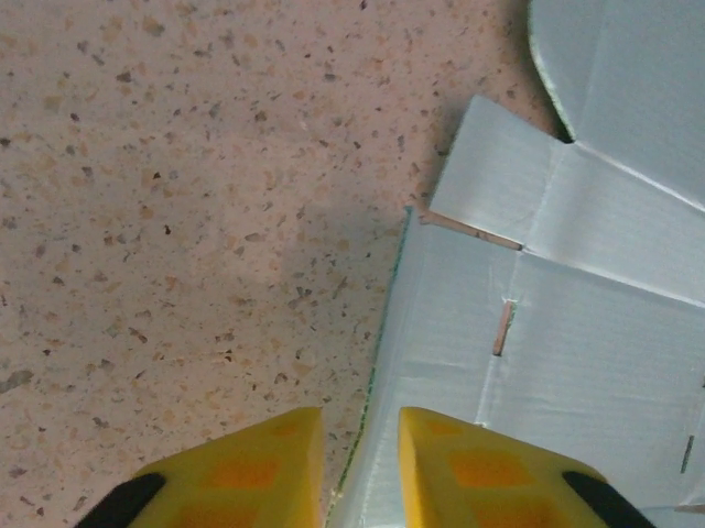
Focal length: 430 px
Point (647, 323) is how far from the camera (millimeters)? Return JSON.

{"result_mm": 190}

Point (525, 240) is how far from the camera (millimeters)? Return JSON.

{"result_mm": 152}

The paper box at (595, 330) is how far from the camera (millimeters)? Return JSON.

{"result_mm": 176}

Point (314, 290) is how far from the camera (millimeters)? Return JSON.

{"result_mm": 121}

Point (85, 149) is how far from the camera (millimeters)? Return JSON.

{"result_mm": 94}

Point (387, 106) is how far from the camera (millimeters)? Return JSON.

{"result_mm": 123}

